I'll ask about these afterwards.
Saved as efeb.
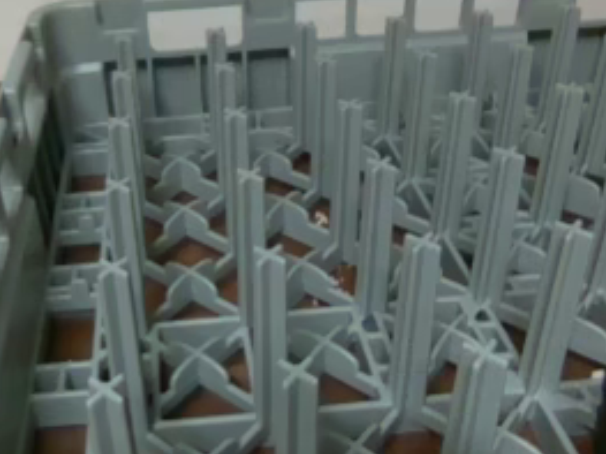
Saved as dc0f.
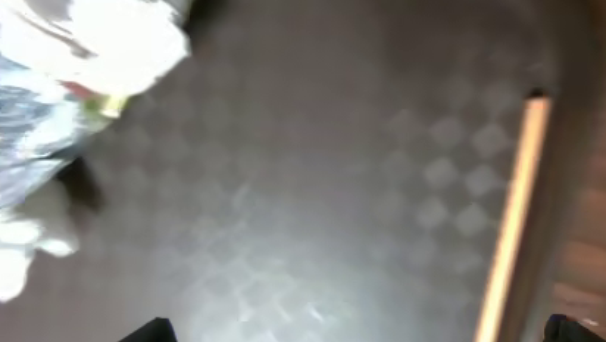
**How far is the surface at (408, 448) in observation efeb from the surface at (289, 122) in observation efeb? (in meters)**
0.244 m.

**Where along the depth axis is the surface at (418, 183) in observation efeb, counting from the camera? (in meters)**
0.439 m.

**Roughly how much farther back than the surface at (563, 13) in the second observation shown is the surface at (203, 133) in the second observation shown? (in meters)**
0.036 m.

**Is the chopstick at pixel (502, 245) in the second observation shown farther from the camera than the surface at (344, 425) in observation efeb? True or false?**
False.

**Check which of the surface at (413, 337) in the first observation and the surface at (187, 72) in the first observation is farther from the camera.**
The surface at (187, 72) in the first observation.

